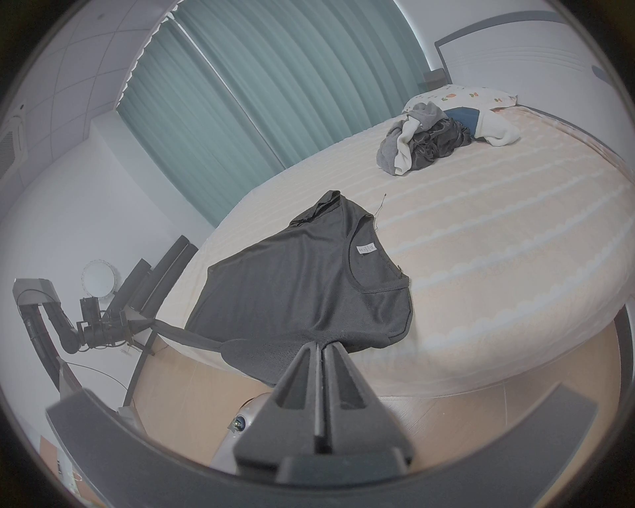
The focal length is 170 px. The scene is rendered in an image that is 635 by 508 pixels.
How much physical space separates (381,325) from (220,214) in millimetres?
2712

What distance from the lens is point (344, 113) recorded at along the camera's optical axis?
128.2 centimetres

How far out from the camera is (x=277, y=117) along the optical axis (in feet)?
4.458

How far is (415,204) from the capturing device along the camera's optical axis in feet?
1.011

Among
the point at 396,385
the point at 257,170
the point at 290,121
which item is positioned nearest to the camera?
the point at 396,385

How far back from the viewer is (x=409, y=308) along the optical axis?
0.615ft

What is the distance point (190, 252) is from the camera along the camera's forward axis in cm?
210.1

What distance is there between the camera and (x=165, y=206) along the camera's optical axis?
73.06 inches

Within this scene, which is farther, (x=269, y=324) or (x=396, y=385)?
(x=269, y=324)

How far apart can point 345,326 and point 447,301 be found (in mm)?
133

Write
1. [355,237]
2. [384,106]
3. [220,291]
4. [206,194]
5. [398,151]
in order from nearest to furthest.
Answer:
[355,237]
[398,151]
[220,291]
[384,106]
[206,194]

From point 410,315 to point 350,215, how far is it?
0.839ft

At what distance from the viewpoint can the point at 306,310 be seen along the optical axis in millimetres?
265

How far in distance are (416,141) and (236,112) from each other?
1831mm

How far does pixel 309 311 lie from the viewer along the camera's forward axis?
26.0 centimetres

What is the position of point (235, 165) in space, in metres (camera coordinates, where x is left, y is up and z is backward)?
(0.957, 1.031, -1.753)

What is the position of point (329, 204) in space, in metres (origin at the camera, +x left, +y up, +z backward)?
(-0.033, 0.135, -0.455)

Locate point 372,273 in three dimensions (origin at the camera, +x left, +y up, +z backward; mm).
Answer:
(-84, -29, -252)

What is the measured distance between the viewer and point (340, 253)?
12.50 inches

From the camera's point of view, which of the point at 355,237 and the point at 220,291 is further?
the point at 220,291

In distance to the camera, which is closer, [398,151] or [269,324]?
[269,324]

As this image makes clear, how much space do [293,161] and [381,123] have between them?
0.968 metres

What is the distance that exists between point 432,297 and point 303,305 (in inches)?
7.51
